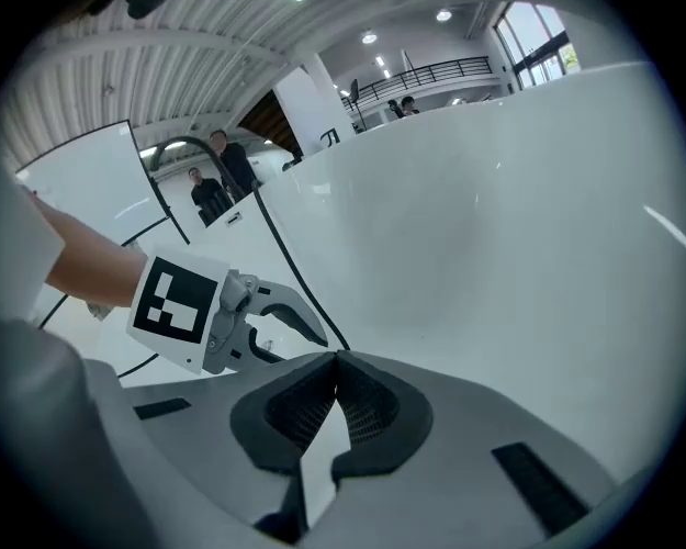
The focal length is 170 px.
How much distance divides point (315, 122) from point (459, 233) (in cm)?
391.2

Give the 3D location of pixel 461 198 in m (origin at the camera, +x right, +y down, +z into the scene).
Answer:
(0.212, -0.134, 0.244)

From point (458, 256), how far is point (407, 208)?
13.9 cm

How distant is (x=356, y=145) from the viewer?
262 millimetres

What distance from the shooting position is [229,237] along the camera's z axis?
0.51 meters

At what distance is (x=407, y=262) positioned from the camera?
33.7cm

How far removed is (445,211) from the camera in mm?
266

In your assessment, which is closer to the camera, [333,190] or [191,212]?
[333,190]

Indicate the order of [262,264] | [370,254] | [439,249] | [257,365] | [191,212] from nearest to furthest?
[257,365] → [439,249] → [370,254] → [262,264] → [191,212]

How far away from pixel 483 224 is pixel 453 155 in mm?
134

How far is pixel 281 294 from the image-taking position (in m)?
0.21

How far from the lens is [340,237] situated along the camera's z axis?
36.5 cm

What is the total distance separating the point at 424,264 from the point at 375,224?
0.13m

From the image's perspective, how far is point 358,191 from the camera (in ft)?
1.00

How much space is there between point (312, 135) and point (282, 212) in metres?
3.46

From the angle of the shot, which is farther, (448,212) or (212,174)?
(212,174)

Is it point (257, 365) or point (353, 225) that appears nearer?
point (257, 365)

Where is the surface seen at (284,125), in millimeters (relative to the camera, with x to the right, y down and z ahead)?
(-1426, -3723, 3134)

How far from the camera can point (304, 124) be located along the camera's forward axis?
97.14 inches

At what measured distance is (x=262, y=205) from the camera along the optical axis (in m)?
0.40

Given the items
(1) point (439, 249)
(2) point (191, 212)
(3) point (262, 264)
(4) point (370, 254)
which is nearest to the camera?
(1) point (439, 249)

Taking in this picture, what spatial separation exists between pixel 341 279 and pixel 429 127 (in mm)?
365

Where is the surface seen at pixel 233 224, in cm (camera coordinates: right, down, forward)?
(-37.0, -16.8, 48.1)
